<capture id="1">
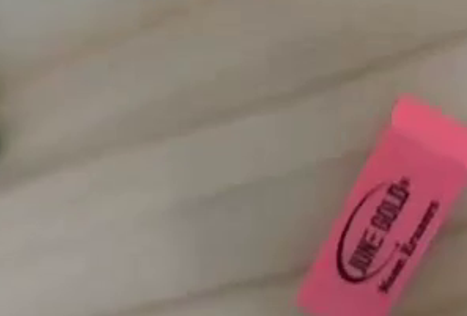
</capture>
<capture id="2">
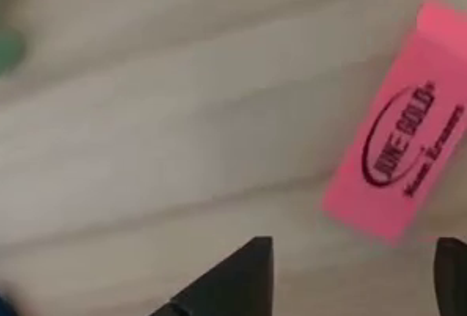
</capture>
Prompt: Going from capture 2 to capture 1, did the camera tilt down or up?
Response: up

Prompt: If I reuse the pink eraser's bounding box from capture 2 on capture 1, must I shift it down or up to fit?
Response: down

